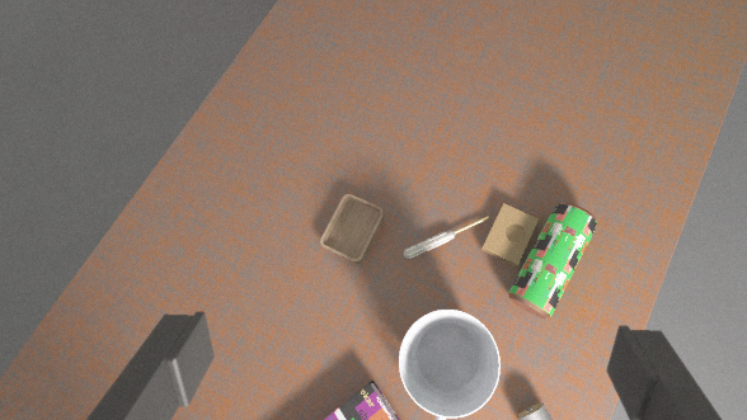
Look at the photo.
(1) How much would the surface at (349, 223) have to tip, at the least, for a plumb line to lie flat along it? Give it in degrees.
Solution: 90
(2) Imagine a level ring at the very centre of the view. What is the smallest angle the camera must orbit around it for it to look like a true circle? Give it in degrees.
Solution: 18
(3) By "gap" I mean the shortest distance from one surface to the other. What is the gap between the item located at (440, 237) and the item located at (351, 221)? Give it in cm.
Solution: 4.3
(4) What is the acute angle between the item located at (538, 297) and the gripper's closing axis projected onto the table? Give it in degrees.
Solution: 60
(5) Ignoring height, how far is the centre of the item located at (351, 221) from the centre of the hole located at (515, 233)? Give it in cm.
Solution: 20.8
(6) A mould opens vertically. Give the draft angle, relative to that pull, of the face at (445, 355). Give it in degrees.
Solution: 90
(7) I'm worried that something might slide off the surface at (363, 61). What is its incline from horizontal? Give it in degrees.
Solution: 0
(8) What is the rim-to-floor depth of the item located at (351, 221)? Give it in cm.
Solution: 1.5
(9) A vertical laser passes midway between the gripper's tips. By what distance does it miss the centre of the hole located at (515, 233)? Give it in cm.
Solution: 15.6
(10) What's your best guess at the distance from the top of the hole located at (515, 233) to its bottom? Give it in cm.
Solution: 0.6
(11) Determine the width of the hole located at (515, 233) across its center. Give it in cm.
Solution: 2.4
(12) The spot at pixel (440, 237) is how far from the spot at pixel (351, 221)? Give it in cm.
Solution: 12.2
